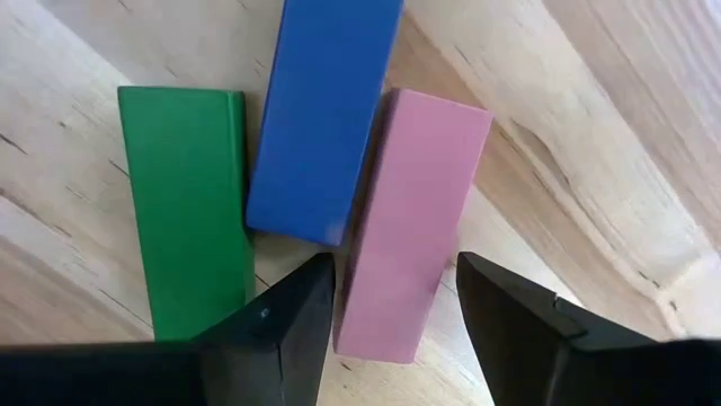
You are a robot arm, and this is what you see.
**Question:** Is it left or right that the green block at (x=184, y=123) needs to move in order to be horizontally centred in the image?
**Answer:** right

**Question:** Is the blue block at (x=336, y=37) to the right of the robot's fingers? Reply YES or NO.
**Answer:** NO

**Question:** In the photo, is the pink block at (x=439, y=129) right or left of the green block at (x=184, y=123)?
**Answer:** right

